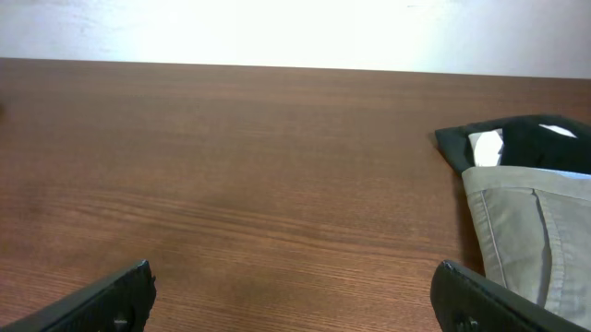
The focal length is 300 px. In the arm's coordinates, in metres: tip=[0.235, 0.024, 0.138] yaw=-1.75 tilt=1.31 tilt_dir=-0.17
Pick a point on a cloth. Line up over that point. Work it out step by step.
Cloth: pixel (528, 202)
Spot straight below the gripper: below the picture
Gap right in the picture: about 0.210 m
Gap up in the picture: about 0.137 m
Picture right, in the arm's axes = (cos(yaw), sin(yaw)) = (cos(-1.75), sin(-1.75)) = (-0.178, -0.984)
Picture up, in the arm's axes = (-sin(yaw), cos(yaw)) = (0.984, -0.178)
Move = gap right * picture right + gap up * picture up = 0.210 * (-0.178, -0.984) + 0.137 * (0.984, -0.178) = (0.097, -0.231) m
New position = tip + move = (0.235, 0.024) + (0.097, -0.231) = (0.332, -0.207) m
Length of the move = sqrt(0.097^2 + (-0.231)^2) = 0.251 m
Lined up already (within 0.02 m)? 0.251 >= 0.02, so no
